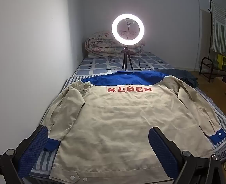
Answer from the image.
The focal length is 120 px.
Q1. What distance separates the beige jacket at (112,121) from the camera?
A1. About 0.470 m.

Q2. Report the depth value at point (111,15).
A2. About 1.625 m.

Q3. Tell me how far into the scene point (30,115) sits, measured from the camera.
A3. About 0.387 m.

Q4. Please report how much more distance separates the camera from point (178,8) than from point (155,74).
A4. About 0.813 m.

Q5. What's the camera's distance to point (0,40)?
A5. About 0.204 m.

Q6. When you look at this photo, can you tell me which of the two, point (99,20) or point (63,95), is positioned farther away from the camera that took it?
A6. Point (99,20).

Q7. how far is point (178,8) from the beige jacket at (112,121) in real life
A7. About 2.328 m.

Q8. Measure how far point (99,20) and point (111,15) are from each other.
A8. About 0.202 m.

